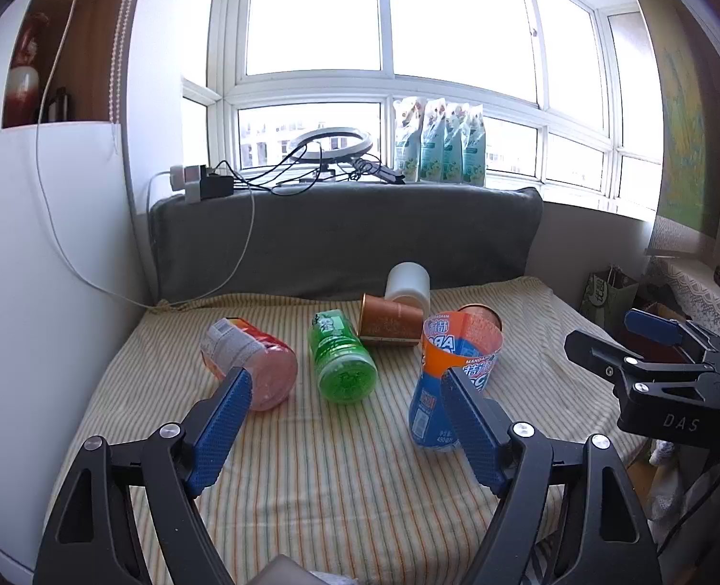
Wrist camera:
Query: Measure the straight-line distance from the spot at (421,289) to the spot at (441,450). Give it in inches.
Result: 9 inches
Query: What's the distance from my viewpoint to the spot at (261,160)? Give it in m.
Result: 1.16 meters
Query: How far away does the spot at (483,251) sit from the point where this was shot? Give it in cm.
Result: 60 centimeters
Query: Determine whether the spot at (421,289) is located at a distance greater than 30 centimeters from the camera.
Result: yes
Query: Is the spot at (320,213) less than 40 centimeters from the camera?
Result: no
